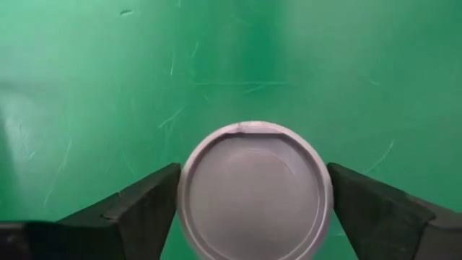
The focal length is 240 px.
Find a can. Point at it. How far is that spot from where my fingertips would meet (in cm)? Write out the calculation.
Where the fingertips would meet: at (254, 173), depth: about 11.0 cm
Can: at (255, 196), depth: about 9.6 cm
Ahead = object depth - fingertip depth = 9.6 - 11.0 = -1.4 cm
Right of the fingertips: about -0.1 cm
Down from the fingertips: about 0.7 cm
Straight-line distance = sqrt(ahead^2 + right^2 + down^2) = sqrt((-1.4)^2 + (-0.1)^2 + 0.7^2) = 1.6 cm
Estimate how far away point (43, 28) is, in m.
0.187
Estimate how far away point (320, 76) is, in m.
0.166
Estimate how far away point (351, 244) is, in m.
0.088
